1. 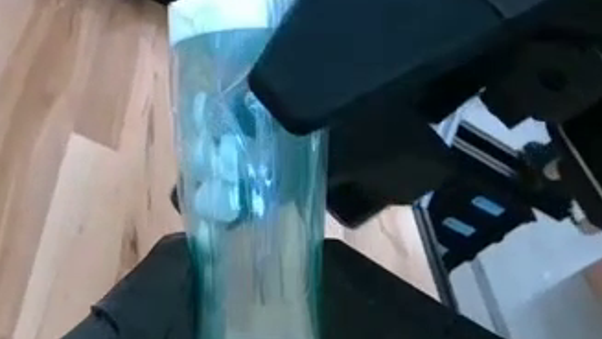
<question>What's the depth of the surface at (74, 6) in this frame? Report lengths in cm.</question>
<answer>Estimated at 42.6 cm.</answer>
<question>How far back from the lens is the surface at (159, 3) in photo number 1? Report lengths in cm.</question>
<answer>That's 50.4 cm.</answer>
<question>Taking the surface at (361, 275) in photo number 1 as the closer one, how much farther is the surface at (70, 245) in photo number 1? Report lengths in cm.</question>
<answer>Around 20.5 cm deeper.</answer>
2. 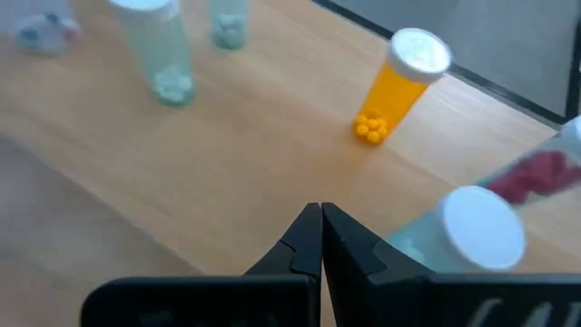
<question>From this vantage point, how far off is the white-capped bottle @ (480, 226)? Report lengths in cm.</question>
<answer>Estimated at 9.1 cm.</answer>
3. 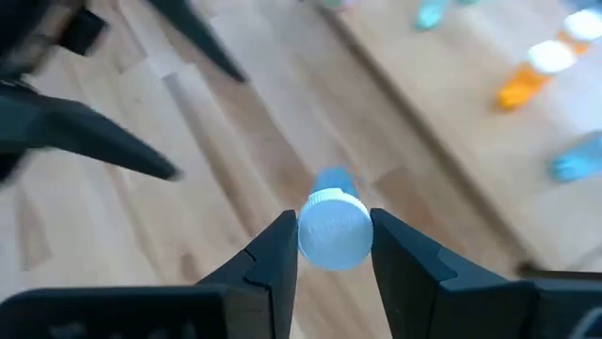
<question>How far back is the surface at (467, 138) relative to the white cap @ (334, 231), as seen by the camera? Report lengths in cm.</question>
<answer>That's about 17.2 cm.</answer>
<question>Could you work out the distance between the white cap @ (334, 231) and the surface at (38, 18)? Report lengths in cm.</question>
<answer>I'd say 13.9 cm.</answer>
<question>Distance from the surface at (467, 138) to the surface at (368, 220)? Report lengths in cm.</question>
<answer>About 21.6 cm.</answer>
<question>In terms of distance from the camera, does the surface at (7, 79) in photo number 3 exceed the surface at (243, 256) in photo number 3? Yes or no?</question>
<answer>Yes.</answer>
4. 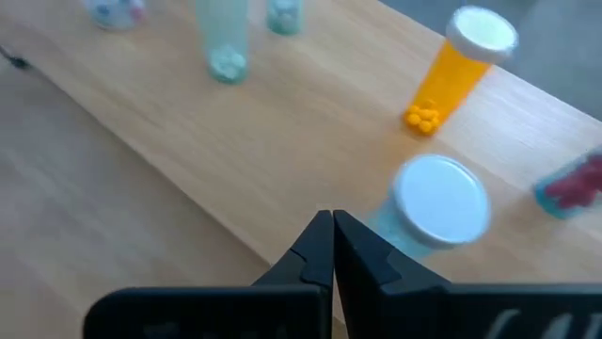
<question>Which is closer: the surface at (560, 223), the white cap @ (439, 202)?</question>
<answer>The white cap @ (439, 202) is nearer.</answer>
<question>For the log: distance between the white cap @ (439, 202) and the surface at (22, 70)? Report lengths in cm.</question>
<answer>I'd say 29.1 cm.</answer>
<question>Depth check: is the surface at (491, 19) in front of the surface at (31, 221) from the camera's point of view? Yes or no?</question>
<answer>Yes.</answer>
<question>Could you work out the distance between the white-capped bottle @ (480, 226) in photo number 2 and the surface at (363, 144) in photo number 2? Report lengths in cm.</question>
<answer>About 9.0 cm, straight-line.</answer>
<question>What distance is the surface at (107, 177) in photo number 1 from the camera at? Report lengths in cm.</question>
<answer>About 34.2 cm from the camera.</answer>
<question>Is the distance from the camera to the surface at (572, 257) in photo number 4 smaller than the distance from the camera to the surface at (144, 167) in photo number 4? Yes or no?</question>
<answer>Yes.</answer>
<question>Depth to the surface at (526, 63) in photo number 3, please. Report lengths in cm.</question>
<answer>It's roughly 23.0 cm from the lens.</answer>
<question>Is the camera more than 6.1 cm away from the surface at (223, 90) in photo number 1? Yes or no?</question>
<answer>Yes.</answer>
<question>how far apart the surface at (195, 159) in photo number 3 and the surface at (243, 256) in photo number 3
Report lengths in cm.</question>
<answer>The distance is about 28.8 cm.</answer>
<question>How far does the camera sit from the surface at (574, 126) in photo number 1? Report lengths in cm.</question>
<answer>Its depth is about 13.9 cm.</answer>
